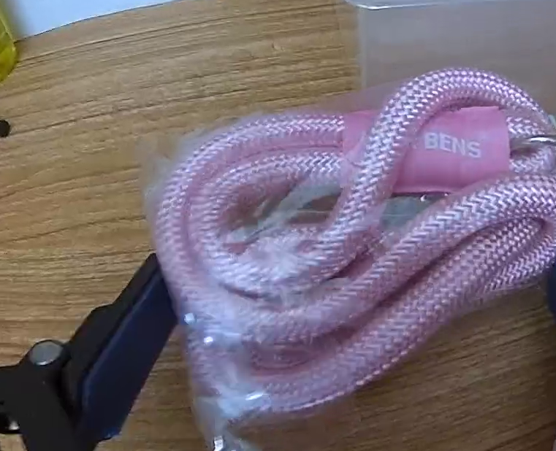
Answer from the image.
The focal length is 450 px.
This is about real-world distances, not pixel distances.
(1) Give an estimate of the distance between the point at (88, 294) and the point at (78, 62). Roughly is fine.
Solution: Estimated: 13 cm.
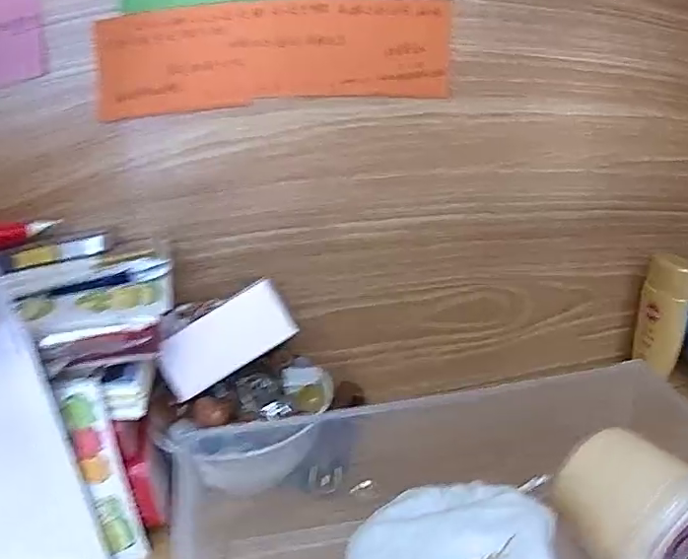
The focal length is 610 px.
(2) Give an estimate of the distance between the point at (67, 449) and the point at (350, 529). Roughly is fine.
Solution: Estimated: 16 cm.
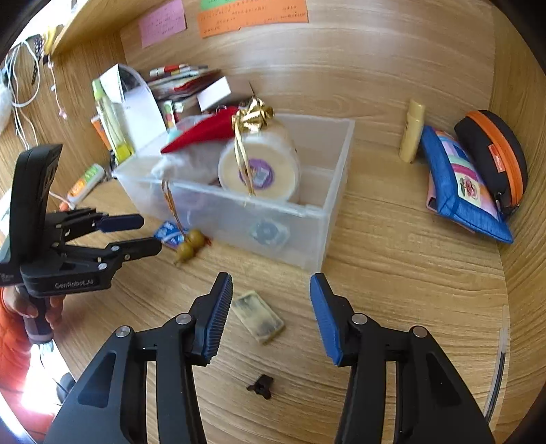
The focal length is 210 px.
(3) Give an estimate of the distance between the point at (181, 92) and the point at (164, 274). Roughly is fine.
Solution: Estimated: 28 cm.
